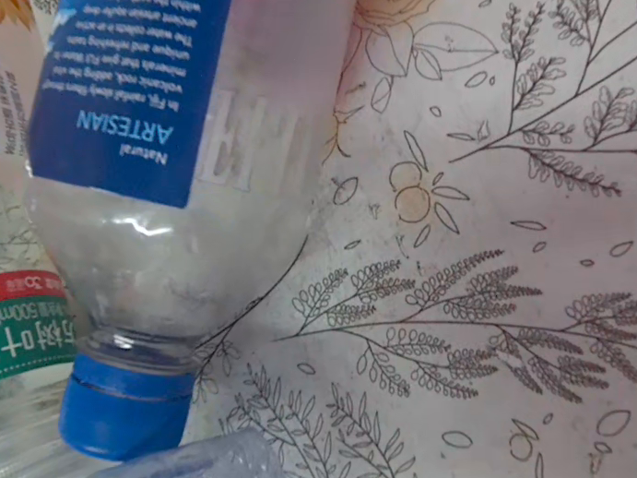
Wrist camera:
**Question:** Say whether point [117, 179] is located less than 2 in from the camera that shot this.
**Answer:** no

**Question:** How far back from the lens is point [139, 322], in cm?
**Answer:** 15.6 cm

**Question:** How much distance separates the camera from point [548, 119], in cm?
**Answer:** 16.3 cm

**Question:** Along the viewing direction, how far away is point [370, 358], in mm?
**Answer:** 175 mm

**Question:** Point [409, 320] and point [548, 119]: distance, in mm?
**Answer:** 64 mm

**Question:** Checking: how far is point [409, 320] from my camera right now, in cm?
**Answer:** 17.1 cm

